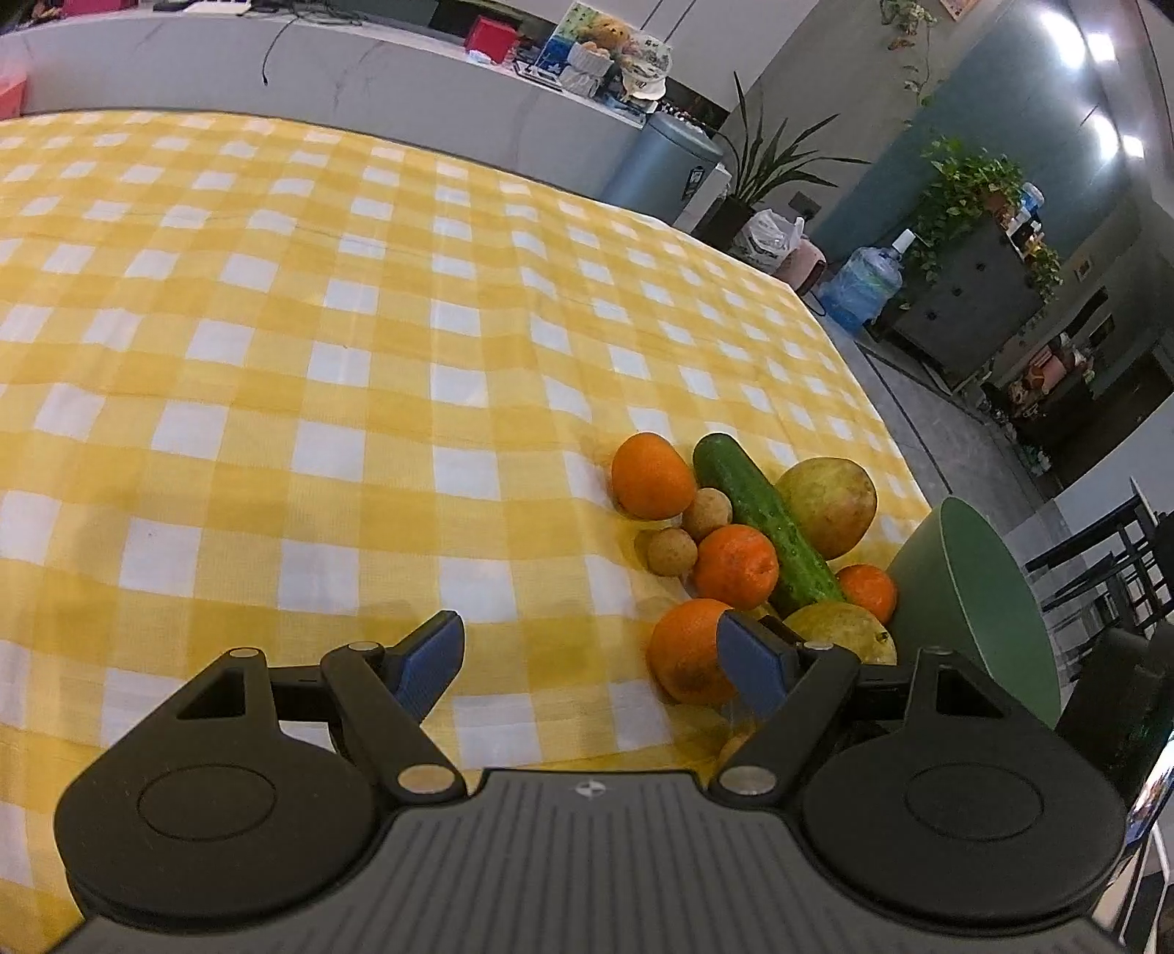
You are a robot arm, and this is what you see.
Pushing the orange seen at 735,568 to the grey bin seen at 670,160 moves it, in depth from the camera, farther
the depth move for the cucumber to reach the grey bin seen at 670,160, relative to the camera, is farther
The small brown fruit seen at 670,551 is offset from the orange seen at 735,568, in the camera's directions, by 0.03 m left, 0.01 m up and 0.00 m forward.
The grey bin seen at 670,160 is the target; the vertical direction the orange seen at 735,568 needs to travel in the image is up.
